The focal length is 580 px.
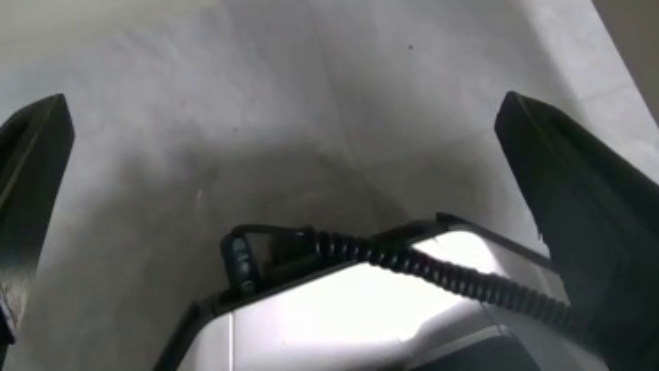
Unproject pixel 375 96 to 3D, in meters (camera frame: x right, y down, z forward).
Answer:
(0.051, -0.105, 0.687)

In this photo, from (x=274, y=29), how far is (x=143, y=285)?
1.063 ft

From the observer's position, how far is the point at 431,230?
0.485 metres

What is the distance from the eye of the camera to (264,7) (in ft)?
2.095

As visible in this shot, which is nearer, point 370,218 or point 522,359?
point 522,359

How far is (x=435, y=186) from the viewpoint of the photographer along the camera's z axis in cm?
72.1

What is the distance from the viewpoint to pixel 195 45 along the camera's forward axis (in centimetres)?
62.2

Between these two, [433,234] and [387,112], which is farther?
[387,112]

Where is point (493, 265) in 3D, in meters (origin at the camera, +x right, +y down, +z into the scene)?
(0.128, 0.063, 0.493)

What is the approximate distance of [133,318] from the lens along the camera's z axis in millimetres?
638

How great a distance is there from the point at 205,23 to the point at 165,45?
5.1cm

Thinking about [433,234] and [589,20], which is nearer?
[433,234]

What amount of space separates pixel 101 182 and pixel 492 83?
47.3 centimetres

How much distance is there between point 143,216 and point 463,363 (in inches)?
13.94

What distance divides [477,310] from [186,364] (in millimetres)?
234

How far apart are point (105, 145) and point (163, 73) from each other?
10.2cm

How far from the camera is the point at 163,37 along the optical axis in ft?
1.999

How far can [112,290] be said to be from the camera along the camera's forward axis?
627 millimetres

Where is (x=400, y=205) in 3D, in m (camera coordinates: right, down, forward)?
(0.080, 0.023, 0.710)

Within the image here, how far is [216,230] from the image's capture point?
651mm

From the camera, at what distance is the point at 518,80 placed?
73.5cm
